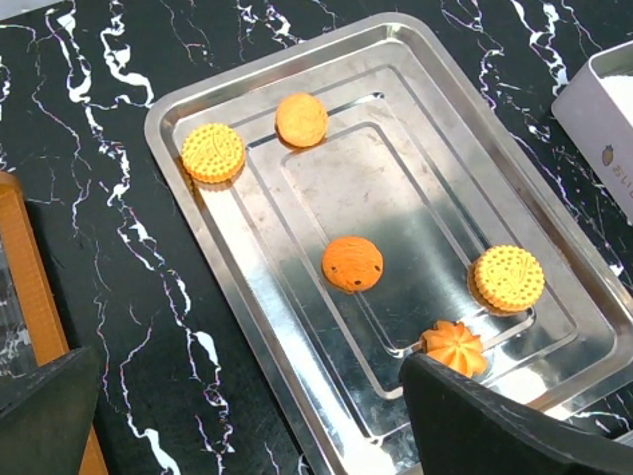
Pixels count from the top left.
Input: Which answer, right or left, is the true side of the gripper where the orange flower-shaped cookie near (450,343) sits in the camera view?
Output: right
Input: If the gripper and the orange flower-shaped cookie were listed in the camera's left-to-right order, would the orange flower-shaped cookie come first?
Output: no
